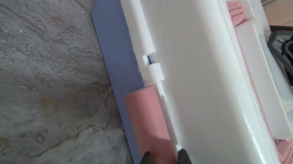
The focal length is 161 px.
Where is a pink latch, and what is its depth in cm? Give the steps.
Location: (151, 125)
Opposite edges: (135, 136), (166, 126)
Size in the image = sqrt((166 - 135)^2 + (136 - 126)^2) = 33 px
Physical size ≈ 2.2 cm
Distance = focal length * physical size / size in the image = 161 * 2.2 / 33 = 10.7 cm
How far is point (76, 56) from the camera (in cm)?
15.4
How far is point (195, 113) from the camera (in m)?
0.097
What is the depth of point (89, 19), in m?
0.173
